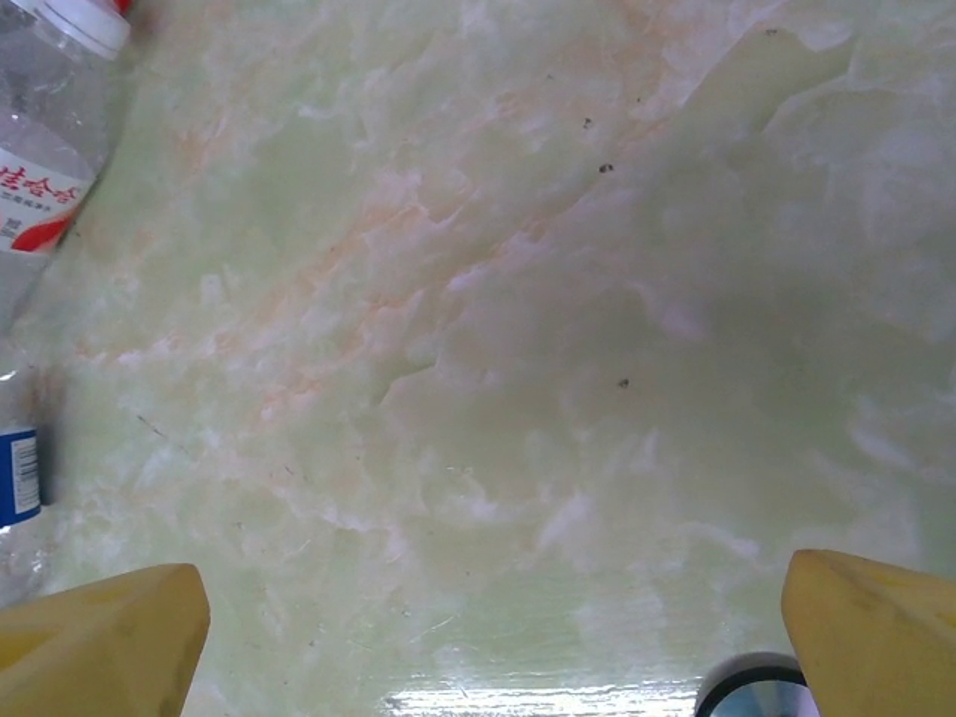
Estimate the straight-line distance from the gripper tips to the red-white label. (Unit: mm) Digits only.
304
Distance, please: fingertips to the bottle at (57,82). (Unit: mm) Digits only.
319
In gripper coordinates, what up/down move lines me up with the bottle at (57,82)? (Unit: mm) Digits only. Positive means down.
-77
